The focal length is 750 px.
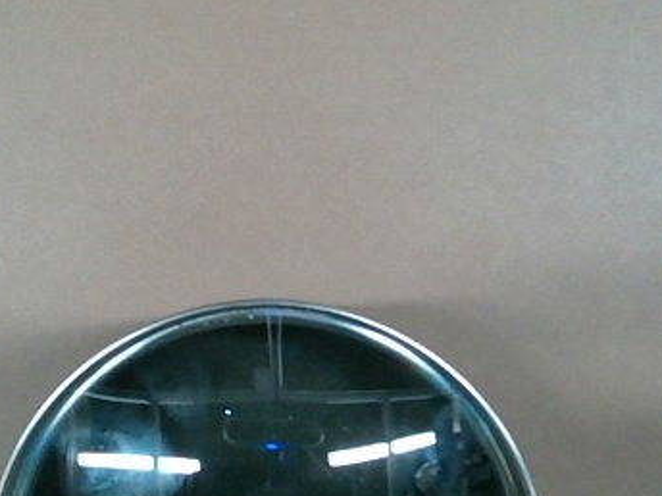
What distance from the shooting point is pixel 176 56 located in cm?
30.7

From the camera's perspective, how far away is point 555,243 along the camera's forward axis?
0.311 metres

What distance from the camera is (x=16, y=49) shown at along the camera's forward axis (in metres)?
0.305

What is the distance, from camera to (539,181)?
311 millimetres

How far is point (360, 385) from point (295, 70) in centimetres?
14.7

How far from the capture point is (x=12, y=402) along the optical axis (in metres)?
0.303

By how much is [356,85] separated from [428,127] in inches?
1.32

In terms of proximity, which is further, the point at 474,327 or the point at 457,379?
the point at 474,327

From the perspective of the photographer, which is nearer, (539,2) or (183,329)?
(183,329)

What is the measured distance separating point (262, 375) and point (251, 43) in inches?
5.97

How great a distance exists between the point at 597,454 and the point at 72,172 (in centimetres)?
24.8

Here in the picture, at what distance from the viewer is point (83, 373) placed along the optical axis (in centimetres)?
21.6

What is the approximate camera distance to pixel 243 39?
0.308m

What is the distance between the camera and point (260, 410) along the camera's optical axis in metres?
0.215

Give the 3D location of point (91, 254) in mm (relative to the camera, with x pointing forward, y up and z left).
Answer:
(305, -3, 99)

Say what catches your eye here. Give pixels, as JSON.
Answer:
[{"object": "clear glass lid", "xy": [272, 420]}]

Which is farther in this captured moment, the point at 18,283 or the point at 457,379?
the point at 18,283

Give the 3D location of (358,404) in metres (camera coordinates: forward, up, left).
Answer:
(0.217, -0.046, -0.008)
